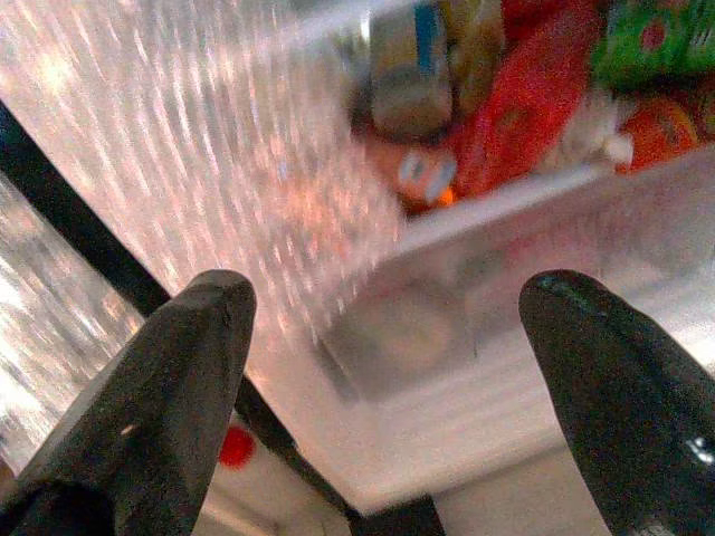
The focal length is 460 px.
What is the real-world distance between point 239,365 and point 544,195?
392 mm

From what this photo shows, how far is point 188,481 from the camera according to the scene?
0.223ft

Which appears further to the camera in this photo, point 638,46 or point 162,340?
point 638,46

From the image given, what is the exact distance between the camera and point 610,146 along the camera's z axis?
39.5cm

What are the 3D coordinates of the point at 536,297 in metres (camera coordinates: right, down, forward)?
(0.039, 0.007, 0.100)

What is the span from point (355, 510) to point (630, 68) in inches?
22.32

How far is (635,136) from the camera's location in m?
0.392

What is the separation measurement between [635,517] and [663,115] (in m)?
0.430

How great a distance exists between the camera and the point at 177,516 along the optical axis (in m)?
0.066

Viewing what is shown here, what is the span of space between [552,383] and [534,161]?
0.359 metres

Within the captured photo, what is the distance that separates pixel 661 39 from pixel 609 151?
0.305 ft

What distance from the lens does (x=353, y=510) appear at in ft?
1.908

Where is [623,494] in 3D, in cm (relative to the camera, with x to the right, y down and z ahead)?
(4.0, 3.5, 6.9)

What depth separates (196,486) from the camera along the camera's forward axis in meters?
0.071

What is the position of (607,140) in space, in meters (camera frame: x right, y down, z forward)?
(0.212, -0.109, 0.392)

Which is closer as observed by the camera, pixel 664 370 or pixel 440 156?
pixel 664 370

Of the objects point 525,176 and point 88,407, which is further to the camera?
point 525,176

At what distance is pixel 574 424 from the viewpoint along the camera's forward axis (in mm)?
83

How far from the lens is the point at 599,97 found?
38.4 cm

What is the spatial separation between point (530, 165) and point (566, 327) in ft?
1.182

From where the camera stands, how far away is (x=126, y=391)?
61 millimetres
